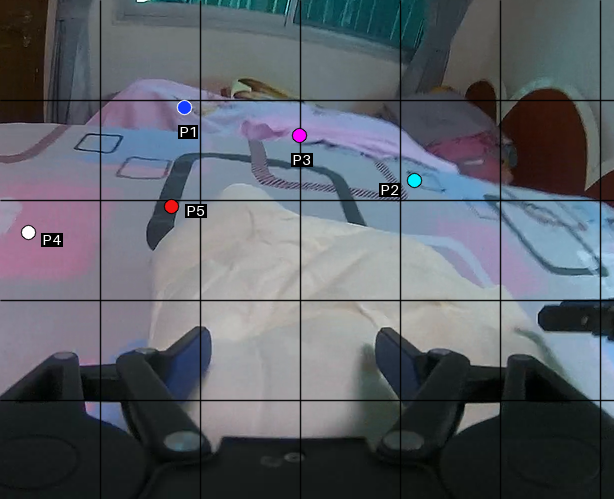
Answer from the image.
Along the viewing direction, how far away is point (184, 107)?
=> 903 millimetres.
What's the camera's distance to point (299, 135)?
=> 738 millimetres.
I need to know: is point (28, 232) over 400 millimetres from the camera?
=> No.
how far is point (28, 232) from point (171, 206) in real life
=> 158 millimetres.
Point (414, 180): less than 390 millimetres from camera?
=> No.
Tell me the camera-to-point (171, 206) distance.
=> 382 millimetres.
